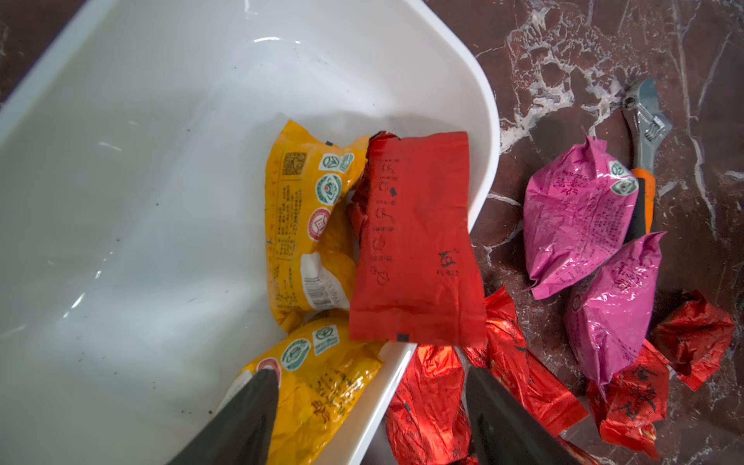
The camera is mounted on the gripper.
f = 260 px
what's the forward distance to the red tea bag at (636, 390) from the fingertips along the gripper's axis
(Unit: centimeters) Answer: Approximately 7.5cm.
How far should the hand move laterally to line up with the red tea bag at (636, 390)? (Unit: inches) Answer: 8.7in to the right.
